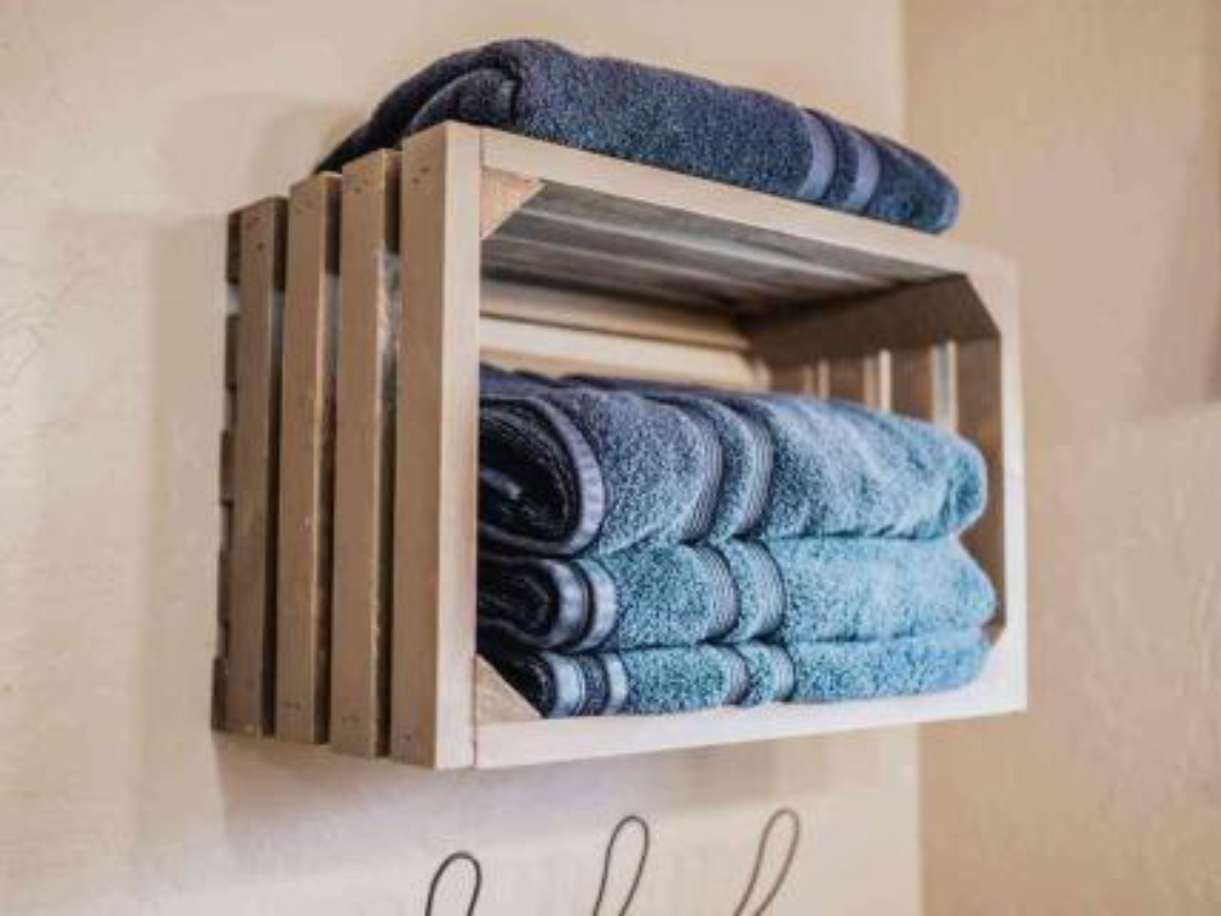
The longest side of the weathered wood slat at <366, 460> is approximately 0.32 m.
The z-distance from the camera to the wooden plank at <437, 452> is 1.14 m.
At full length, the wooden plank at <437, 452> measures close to 0.33 m.
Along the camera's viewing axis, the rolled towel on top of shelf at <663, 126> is 1.25 m out.
